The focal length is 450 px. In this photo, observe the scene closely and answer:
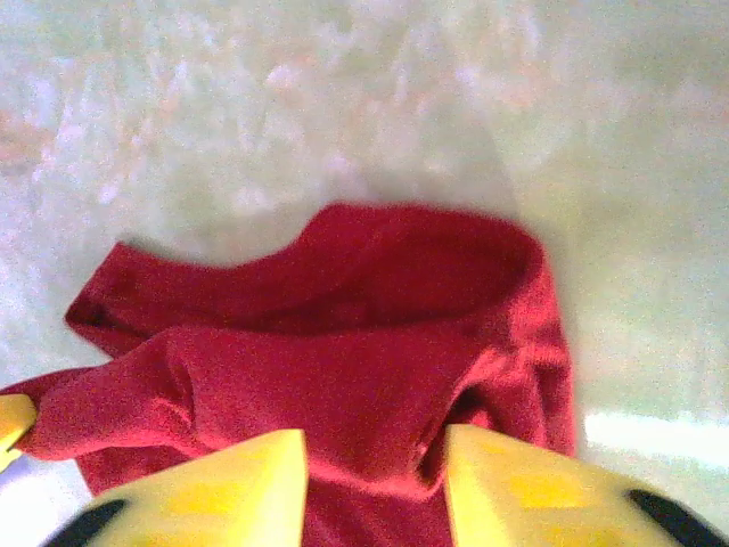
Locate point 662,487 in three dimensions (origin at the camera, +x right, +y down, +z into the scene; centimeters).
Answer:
(8.1, 5.9, 12.1)

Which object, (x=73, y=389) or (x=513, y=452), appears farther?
(x=73, y=389)

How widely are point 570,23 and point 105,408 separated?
207 millimetres

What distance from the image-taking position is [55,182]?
0.799ft

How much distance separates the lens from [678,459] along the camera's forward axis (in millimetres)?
116

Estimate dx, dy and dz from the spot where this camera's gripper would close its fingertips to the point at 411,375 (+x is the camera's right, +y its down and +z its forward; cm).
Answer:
(1.0, -1.0, 2.5)

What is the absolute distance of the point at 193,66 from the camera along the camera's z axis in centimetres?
15.8

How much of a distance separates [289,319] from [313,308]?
0.54 inches

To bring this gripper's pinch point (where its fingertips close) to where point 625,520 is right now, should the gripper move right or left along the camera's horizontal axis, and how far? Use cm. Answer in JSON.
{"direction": "right", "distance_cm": 3.2}

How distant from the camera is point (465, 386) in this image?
11.2 centimetres

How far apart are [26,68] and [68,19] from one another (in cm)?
5.2

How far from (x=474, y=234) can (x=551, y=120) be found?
0.034m

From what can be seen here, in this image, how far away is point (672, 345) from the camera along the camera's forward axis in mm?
107

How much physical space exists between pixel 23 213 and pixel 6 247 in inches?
2.27

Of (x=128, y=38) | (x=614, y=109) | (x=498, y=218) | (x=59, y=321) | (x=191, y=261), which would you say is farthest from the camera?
(x=59, y=321)

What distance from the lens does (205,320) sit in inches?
7.78

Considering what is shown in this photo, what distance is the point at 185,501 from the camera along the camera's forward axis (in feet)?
0.223

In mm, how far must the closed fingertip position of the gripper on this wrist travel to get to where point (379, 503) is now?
102

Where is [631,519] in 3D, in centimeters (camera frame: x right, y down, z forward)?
(3.4, 3.2, 5.7)

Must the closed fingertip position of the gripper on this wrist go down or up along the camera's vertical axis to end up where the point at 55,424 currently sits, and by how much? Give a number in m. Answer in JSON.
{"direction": "down", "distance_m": 0.032}

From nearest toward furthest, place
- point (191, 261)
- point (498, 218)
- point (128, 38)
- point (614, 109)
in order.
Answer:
point (614, 109), point (498, 218), point (128, 38), point (191, 261)

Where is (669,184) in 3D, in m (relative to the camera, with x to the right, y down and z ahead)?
(0.066, -0.020, 0.096)

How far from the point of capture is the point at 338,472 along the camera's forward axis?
117 mm

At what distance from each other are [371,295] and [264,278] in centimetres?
4.9

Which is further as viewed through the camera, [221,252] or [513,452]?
[221,252]

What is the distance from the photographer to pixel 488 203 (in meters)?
0.119
